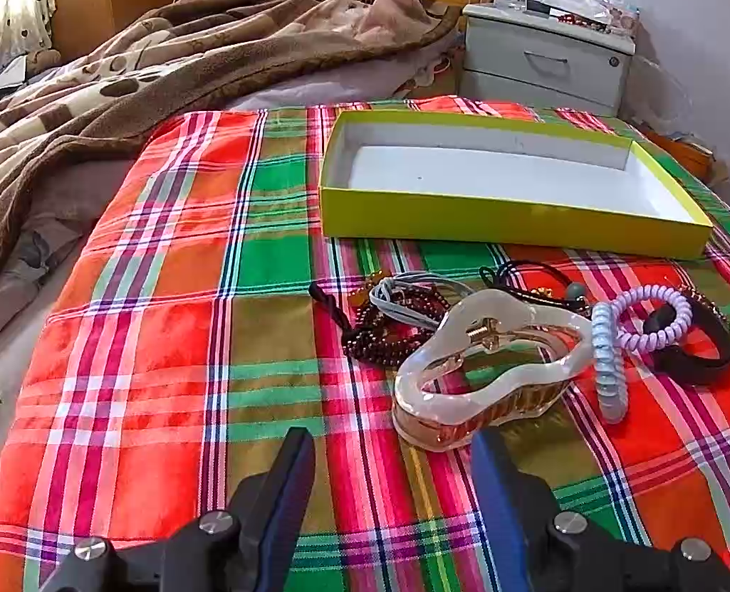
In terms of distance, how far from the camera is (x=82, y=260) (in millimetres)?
261

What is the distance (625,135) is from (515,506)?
20.26 inches

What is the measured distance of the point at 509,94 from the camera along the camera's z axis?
0.928 metres

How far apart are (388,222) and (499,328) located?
0.363ft

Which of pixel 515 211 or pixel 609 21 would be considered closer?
pixel 515 211

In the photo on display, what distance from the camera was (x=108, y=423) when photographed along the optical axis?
17.1cm

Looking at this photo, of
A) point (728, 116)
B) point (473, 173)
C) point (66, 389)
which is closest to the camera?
point (66, 389)

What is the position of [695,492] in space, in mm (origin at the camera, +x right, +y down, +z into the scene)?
(145, 84, 138)

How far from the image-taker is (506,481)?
89 millimetres

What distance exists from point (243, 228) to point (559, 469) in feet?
0.762

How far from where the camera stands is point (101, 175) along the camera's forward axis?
0.447m

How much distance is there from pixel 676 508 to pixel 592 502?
0.142 ft

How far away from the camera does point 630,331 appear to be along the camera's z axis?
0.213 meters

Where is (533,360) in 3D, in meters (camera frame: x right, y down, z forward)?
(0.081, 0.030, 0.198)

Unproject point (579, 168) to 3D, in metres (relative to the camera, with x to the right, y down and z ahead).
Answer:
(0.193, -0.120, 0.354)

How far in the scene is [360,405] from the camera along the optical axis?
18.3 cm

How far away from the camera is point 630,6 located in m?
0.871

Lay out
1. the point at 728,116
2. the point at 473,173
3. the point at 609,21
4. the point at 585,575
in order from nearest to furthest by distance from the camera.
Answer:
the point at 585,575 → the point at 473,173 → the point at 609,21 → the point at 728,116

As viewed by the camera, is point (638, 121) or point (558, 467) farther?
point (638, 121)

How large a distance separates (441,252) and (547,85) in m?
0.848

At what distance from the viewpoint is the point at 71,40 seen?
159.2 cm

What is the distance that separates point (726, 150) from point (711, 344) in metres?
1.343

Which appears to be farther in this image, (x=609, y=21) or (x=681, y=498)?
(x=609, y=21)
